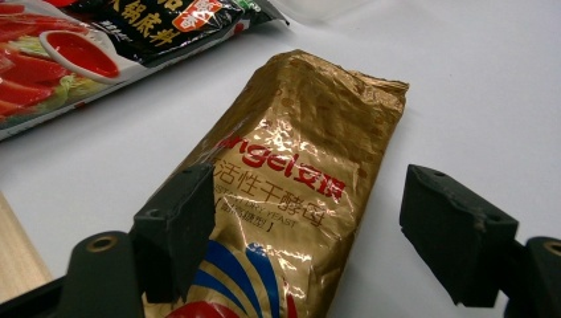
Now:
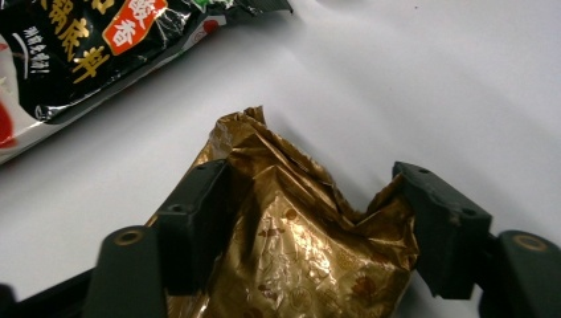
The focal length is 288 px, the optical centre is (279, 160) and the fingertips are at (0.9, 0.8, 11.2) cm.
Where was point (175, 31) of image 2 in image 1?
[225, 21]
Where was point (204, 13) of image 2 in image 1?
[243, 14]
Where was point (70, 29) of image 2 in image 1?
[145, 19]
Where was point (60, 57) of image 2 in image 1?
[137, 35]
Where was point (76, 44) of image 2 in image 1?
[151, 27]
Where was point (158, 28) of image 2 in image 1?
[214, 19]
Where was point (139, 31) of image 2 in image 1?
[201, 20]
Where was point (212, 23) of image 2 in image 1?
[240, 26]
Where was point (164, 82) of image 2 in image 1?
[207, 60]
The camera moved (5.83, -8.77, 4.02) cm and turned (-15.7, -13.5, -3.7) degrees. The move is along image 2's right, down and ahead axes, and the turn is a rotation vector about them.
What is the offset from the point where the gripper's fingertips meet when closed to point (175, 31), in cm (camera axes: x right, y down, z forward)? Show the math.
Match in image 1: (225, 21)
Lens distortion: small
Corrected for the turn = (225, 21) rotated by (15.7, 13.5, 3.7) degrees = (304, -93)
Parallax in x = 304 - 175 = 129 px
Pixels from centre = 304 - 279 = 25 px
Depth = (focal length * move right - pixels from centre * move ahead) / parallax = (288 * 5.83 - 25 * 4.02) / 129 = (1679.04 - 100.5) / 129 = 1578.54 / 129 = 12.2 cm
Right of the camera = (x - centre x) * depth / focal length = (175 - 279) * 12.2 / 288 = -4.4 cm
Down from the camera = (y - centre y) * depth / focal length = (31 - 160) * 12.2 / 288 = -5.5 cm
Offset = (right, down, depth) - fingertips = (-4.4, -5.5, 12.2) - (0.9, 0.8, 11.2) = (-5.3, -6.3, 1.0) cm
If I closed now, would that point be between the fingertips? no
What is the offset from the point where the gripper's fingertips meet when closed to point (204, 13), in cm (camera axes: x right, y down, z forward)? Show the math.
Match in image 1: (243, 14)
Lens distortion: small
Corrected for the turn = (243, 14) rotated by (15.7, 13.5, 3.7) degrees = (326, -106)
Parallax in x = 326 - 204 = 122 px
Pixels from centre = 326 - 279 = 47 px
Depth = (focal length * move right - pixels from centre * move ahead) / parallax = (288 * 5.83 - 47 * 4.02) / 122 = (1679.04 - 188.94) / 122 = 1490.1 / 122 = 12.2 cm
Right of the camera = (x - centre x) * depth / focal length = (204 - 279) * 12.2 / 288 = -3.2 cm
Down from the camera = (y - centre y) * depth / focal length = (13 - 160) * 12.2 / 288 = -6.2 cm
Offset = (right, down, depth) - fingertips = (-3.2, -6.2, 12.2) - (0.9, 0.8, 11.2) = (-4.1, -7.0, 1.0) cm
If I closed now, would that point be between the fingertips? no
